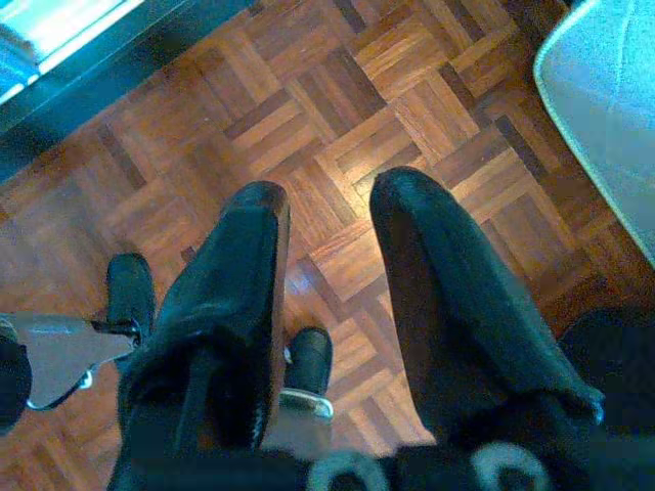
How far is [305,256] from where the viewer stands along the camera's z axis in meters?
0.69

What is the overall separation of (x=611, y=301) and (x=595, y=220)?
0.14 meters

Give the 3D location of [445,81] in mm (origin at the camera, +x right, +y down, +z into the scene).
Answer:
(195, -264, 684)

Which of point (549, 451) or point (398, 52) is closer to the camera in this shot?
point (549, 451)

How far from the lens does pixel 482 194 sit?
0.68 m

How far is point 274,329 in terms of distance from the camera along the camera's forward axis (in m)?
0.07

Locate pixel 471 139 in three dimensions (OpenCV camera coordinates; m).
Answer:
(0.237, -0.167, 0.682)

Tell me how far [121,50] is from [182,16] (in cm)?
10.8

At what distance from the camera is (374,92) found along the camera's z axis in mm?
685

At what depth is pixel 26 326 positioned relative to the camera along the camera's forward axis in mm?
370

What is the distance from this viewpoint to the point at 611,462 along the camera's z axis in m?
0.06

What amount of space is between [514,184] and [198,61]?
1.846 ft

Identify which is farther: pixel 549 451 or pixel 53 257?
pixel 53 257

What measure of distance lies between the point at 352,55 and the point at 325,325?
450mm

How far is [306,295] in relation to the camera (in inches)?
27.16

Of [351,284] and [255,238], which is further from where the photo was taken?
[351,284]

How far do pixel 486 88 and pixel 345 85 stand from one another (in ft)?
0.76

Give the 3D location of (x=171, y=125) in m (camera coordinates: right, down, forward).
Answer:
(-0.262, -0.194, 0.694)

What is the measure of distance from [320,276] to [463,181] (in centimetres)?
28.3

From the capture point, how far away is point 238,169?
0.69 m

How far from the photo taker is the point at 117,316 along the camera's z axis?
0.62m
